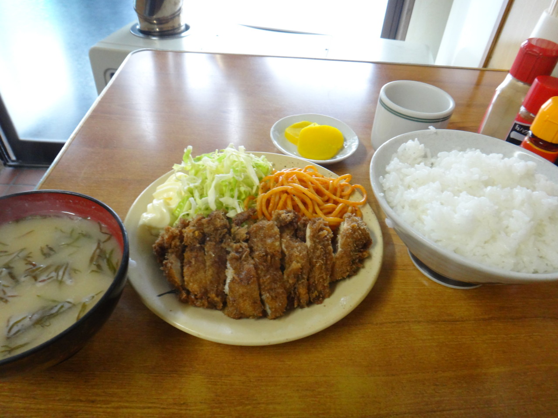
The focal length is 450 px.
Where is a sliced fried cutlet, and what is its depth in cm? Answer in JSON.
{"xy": [269, 266], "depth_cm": 37.6}
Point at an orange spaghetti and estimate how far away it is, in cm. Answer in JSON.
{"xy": [308, 195], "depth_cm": 45.1}
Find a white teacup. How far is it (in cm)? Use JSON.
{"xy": [409, 109], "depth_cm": 56.3}
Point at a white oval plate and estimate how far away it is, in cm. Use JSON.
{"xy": [244, 328], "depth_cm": 34.7}
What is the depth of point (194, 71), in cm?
74.0
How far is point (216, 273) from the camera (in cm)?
37.2
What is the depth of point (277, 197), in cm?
45.5
